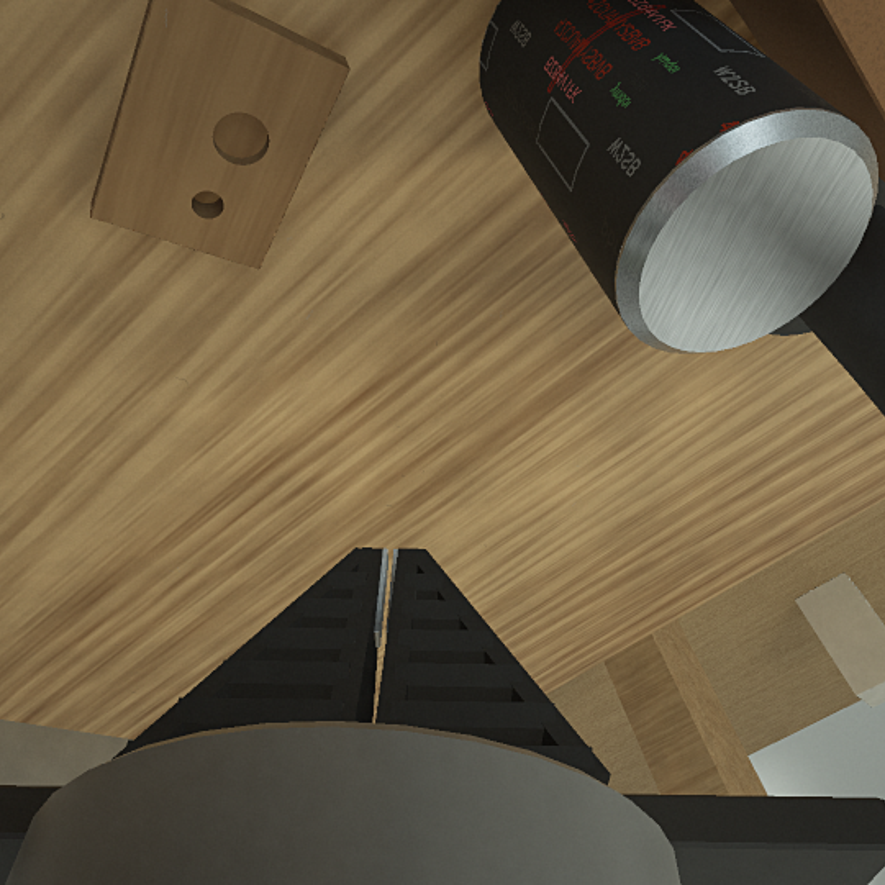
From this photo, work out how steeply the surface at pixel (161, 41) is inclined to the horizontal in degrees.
around 0 deg
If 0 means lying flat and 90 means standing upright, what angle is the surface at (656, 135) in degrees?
around 90 deg
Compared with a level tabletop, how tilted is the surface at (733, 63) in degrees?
around 90 deg
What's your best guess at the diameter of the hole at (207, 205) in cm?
around 1cm
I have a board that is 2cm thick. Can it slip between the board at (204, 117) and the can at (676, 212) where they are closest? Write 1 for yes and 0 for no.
1
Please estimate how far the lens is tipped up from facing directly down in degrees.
around 50 deg
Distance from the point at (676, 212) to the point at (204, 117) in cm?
around 15cm
